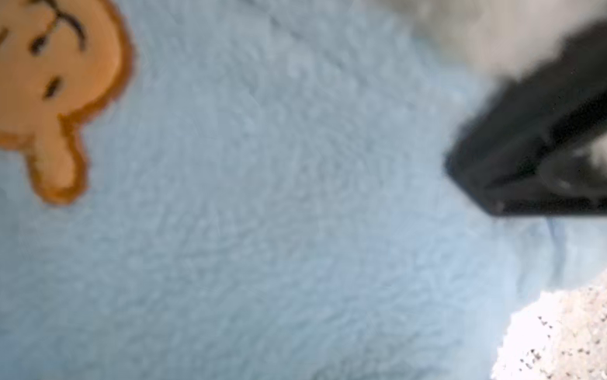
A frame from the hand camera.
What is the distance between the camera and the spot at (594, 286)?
18.1 centimetres
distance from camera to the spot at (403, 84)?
7.2 centimetres
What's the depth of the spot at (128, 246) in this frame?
8.4 centimetres
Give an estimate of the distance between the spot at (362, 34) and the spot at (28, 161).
5.5 centimetres
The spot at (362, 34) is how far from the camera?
7.3 centimetres
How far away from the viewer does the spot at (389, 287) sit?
7.6 centimetres
